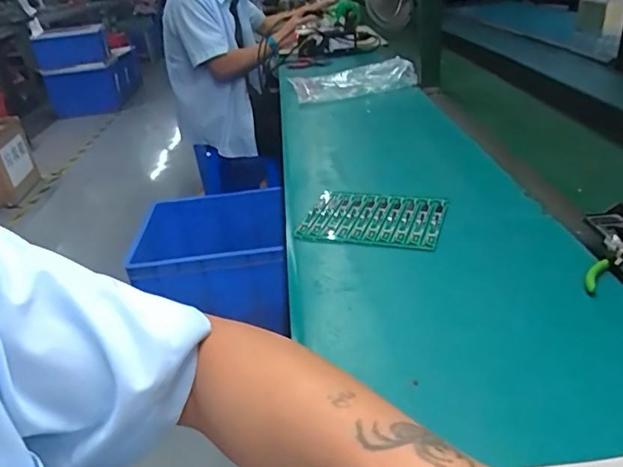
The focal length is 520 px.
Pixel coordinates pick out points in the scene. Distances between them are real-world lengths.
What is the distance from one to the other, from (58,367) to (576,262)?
0.462m

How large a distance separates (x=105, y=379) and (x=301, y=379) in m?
0.109

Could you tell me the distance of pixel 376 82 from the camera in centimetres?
111.4

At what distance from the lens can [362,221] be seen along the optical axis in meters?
0.609

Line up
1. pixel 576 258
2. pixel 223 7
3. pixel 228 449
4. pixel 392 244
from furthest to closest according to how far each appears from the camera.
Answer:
1. pixel 223 7
2. pixel 392 244
3. pixel 576 258
4. pixel 228 449

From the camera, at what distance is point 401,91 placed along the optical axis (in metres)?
1.089

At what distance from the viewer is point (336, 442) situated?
0.234m

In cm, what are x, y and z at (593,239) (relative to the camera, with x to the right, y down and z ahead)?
(27.7, 0.5, 50.6)

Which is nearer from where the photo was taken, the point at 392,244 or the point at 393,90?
the point at 392,244

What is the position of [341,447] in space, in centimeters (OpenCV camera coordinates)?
(1.3, 9.6, 23.1)

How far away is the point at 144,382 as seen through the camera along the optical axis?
0.953ft

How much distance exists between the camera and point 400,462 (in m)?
0.211

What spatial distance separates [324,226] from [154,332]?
33.7cm

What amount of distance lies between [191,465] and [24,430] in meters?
1.008

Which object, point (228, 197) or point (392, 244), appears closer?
point (392, 244)

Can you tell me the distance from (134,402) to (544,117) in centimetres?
86.7

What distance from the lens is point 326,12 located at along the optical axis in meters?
1.588

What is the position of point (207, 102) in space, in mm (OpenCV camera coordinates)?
(-349, -440, 1735)

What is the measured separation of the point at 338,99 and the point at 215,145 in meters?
0.843

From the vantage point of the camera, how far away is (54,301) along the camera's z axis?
0.910 feet

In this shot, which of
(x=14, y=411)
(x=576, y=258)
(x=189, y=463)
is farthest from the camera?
(x=189, y=463)

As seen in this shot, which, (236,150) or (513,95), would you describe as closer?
(513,95)

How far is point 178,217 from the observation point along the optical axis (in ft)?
5.392
